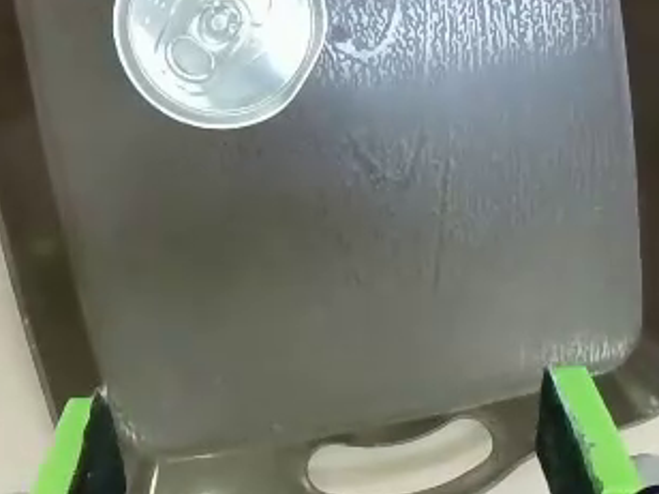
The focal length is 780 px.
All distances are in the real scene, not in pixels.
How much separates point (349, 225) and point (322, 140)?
0.038m

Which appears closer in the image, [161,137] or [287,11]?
[287,11]

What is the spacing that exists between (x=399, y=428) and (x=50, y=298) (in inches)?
6.60

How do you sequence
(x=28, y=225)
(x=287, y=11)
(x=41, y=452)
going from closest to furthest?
1. (x=287, y=11)
2. (x=28, y=225)
3. (x=41, y=452)

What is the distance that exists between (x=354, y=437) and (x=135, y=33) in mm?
232

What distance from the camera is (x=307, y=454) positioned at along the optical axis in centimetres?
35.3

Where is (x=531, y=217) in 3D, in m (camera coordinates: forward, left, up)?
(0.332, -0.088, 0.012)

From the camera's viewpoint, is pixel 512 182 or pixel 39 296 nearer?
pixel 39 296

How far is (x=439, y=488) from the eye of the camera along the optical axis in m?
0.341

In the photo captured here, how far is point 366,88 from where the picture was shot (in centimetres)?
30.8

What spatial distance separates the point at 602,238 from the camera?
0.339m

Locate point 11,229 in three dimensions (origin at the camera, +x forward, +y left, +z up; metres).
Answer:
(0.288, 0.125, 0.005)

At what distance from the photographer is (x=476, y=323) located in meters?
0.344

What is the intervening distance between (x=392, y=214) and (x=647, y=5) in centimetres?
14.3

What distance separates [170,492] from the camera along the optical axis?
343mm

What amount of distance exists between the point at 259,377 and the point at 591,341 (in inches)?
6.13

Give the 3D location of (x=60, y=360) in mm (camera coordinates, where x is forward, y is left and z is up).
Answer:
(314, 113, -50)

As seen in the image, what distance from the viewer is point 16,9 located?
284 millimetres

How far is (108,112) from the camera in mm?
301

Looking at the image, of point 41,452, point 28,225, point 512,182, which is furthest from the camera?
point 41,452

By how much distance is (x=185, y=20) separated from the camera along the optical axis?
0.181 m

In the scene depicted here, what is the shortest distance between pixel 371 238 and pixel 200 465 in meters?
0.133
